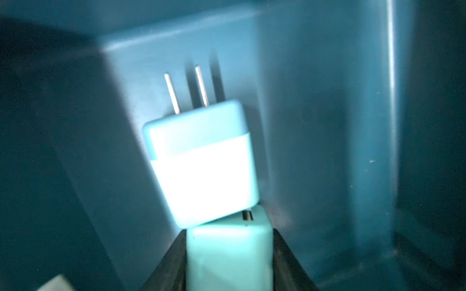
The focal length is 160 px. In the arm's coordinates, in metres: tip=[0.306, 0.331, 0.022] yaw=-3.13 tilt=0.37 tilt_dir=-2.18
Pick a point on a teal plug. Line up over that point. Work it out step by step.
Teal plug: pixel (229, 254)
Going straight down, the gripper lands at: (229, 237)
Error right in the picture ≈ -0.005 m
Error up in the picture ≈ 0.010 m, ignoring height (the point only appears below the landing spot because of the viewpoint)
Picture right, in the arm's axes = (cos(yaw), sin(yaw)) = (cos(-3.13), sin(-3.13)) = (-1.000, -0.012)
Picture up, in the arm's axes = (-sin(yaw), cos(yaw)) = (0.012, -1.000)
Move = error right · picture right + error up · picture up = -0.005 · (-1.000, -0.012) + 0.010 · (0.012, -1.000) = (0.005, -0.010) m
New position = tip + move = (0.306, 0.331) + (0.005, -0.010) = (0.311, 0.321) m
Length of the move = √(0.005² + (-0.010)²) = 0.011 m
Lined up already (within 0.02 m)? 0.011 < 0.02, so yes
